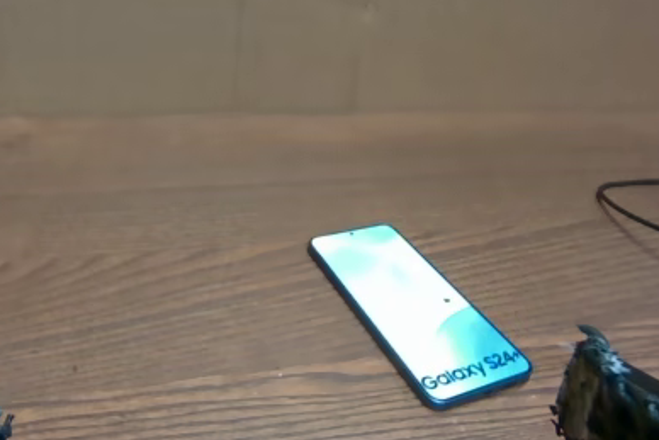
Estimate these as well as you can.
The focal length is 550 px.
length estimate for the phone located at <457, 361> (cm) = 15.5
